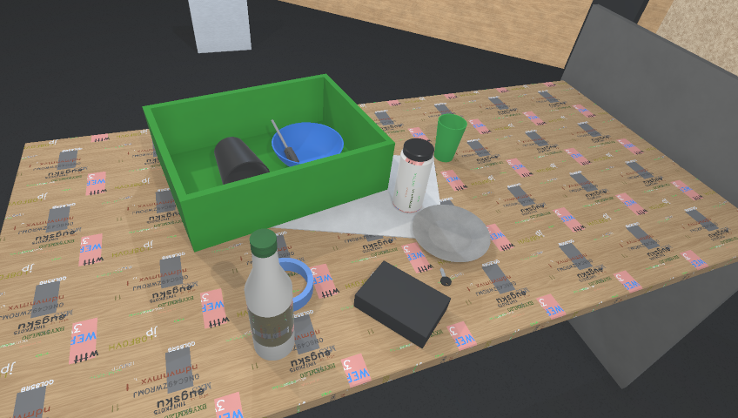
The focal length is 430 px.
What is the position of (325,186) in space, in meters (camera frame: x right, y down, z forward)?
(-0.081, -0.042, 0.818)

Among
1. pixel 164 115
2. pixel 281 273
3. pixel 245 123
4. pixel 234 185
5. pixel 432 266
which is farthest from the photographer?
pixel 245 123

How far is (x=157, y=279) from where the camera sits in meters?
0.710

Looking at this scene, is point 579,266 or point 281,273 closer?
point 281,273

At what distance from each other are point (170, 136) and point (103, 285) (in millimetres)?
345

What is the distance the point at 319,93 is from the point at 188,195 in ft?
1.505

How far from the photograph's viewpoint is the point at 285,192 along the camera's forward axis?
0.774 metres

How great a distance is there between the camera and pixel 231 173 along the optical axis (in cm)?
88.5

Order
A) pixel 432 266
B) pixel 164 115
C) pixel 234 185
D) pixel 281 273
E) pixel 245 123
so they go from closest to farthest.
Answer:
pixel 281 273
pixel 234 185
pixel 432 266
pixel 164 115
pixel 245 123

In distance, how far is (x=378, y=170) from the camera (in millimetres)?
865

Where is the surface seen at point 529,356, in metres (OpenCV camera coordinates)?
(0.540, 0.496, 1.459)

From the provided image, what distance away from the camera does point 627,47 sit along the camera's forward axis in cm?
116.7

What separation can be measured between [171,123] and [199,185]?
14.3 centimetres

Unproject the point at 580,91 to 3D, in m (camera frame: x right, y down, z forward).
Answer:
(0.653, -0.361, 1.337)

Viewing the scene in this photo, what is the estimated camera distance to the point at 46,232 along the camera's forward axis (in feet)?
2.483

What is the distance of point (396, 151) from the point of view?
102.6cm

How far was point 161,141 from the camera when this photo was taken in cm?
77.5

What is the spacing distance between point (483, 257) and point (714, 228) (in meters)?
0.547

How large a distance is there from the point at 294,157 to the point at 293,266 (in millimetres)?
278

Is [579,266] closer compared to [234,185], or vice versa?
[234,185]

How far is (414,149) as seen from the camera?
786mm

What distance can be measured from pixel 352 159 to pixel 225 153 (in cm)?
24.3

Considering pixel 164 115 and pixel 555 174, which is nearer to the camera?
pixel 164 115
